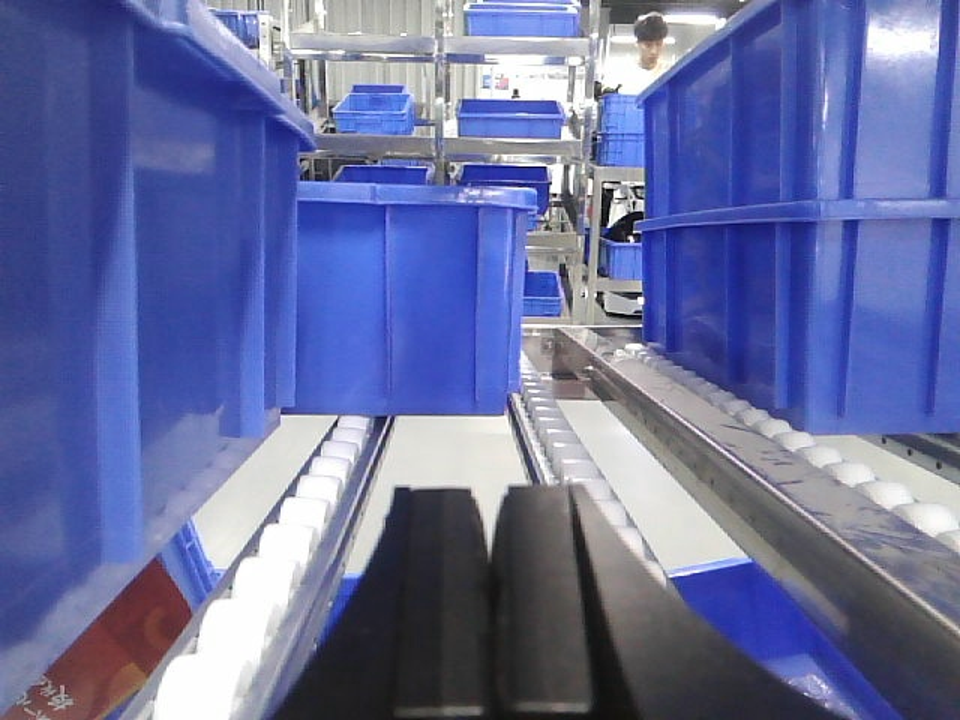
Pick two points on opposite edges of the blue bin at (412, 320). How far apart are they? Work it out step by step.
Real size ≈ 17.0 cm
Edges: (410, 413), (417, 186)
Apparent size = √((417 - 410)² + (413 - 186)²) = 227 px
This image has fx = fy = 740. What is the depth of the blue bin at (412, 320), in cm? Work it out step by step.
Depth = focal length × real size / apparent size = 740 × 17.0 / 227 = 55.4 cm
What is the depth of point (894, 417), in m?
0.555
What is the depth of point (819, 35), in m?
0.503
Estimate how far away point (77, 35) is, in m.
0.193
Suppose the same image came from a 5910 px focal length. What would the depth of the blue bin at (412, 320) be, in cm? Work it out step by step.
Depth = focal length × real size / apparent size = 5910 × 17.0 / 227 = 442.6 cm
